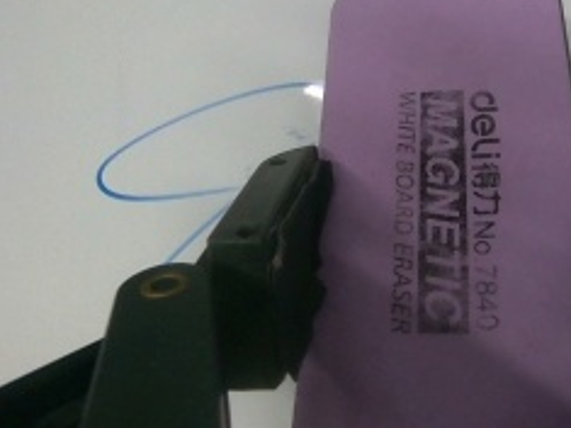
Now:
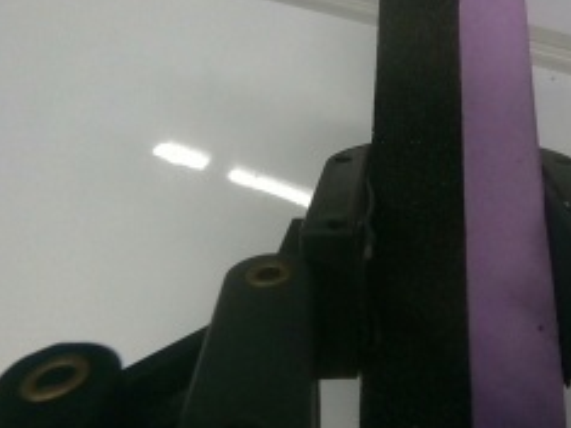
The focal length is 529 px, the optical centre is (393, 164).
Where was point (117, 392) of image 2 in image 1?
on the gripper
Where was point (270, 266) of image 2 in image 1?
on the gripper
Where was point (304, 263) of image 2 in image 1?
on the gripper
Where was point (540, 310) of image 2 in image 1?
moved
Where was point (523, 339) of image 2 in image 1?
moved
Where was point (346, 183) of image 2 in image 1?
on the gripper
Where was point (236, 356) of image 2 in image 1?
on the gripper
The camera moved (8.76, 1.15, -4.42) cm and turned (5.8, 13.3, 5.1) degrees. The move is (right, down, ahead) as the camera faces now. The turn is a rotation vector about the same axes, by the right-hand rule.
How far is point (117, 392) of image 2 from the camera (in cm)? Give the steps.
In image 1: it moves with the camera, so can't triangulate
Estimated depth ≈ 5.8 cm
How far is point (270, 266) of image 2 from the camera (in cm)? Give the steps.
In image 1: it moves with the camera, so can't triangulate
Estimated depth ≈ 7.4 cm
